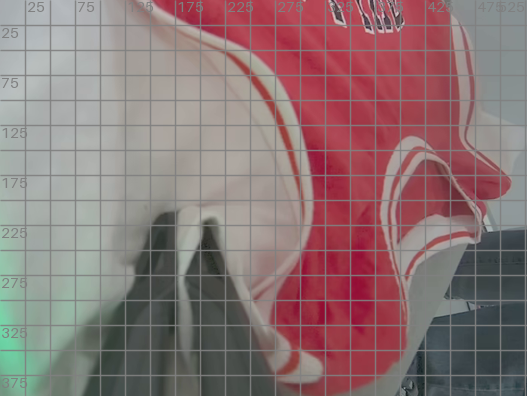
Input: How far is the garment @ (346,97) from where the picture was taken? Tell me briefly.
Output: Measured from the camera, the garment @ (346,97) is 18.1 centimeters away.
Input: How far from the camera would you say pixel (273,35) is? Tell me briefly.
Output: The estimated depth of pixel (273,35) from the camera is 14.7 centimeters.
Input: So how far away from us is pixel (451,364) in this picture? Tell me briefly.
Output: The z-distance from the camera to pixel (451,364) is 62.9 centimeters.
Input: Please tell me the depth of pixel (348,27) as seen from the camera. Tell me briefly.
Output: In camera coordinates, pixel (348,27) has a depth of 20.1 centimeters.
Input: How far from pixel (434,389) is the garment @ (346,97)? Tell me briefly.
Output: The estimated distance from pixel (434,389) to the garment @ (346,97) is 60.9 centimeters.
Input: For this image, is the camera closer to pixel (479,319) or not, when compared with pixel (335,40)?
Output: no
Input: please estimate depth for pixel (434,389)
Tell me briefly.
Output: From where the picture was taken, pixel (434,389) is about 64.0 centimeters away.
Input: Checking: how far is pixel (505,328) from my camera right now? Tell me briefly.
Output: Pixel (505,328) appears at a camera distance of 61.7 centimeters.
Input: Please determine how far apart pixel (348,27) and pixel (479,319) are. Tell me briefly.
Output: The segment joining pixel (348,27) and pixel (479,319) has a length of 59.1 centimeters.
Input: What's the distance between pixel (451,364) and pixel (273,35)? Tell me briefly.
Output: distance from pixel (451,364) to pixel (273,35) is roughly 63.3 centimeters
